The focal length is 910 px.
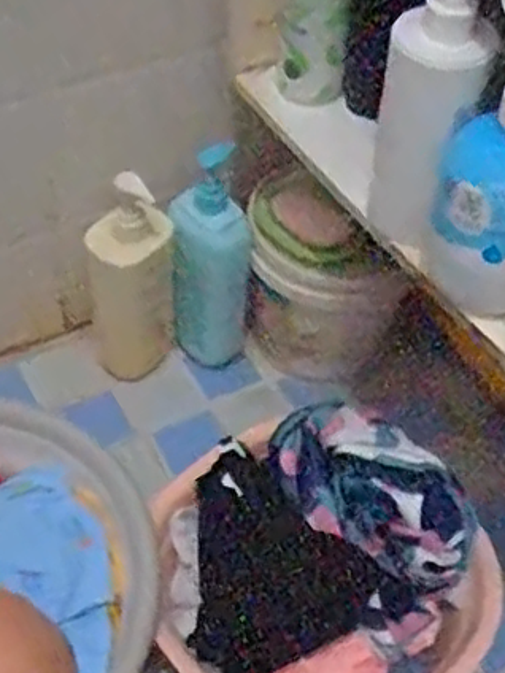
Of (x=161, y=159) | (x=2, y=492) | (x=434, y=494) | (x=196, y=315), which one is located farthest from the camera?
(x=196, y=315)

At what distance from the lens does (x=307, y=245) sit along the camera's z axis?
931mm

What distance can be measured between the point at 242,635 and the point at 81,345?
0.429m

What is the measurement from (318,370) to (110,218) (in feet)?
0.945

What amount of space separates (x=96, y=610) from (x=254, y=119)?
1.520 feet

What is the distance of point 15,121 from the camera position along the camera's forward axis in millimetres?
795

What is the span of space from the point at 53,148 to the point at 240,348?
0.312 m

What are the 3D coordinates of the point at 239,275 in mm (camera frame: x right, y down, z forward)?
(-15, -65, 974)

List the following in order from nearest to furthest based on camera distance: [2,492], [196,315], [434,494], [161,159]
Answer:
[434,494], [2,492], [161,159], [196,315]

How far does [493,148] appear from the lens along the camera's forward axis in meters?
0.574

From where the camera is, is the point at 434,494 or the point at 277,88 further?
the point at 277,88

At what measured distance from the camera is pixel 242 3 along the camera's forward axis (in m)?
0.819

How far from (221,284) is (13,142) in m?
0.279

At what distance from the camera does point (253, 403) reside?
1034mm

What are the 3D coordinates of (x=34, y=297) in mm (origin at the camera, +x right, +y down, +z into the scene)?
(-237, -42, 982)

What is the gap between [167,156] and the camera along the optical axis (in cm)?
87.6

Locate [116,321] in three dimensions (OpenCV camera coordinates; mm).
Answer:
(-153, -17, 1015)

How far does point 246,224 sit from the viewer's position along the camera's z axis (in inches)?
36.88

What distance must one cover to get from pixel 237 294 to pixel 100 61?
291 millimetres

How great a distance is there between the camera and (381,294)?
93.9 centimetres

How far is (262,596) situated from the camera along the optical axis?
722 millimetres

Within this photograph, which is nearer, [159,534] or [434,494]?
[434,494]

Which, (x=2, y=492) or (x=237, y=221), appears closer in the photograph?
(x=2, y=492)
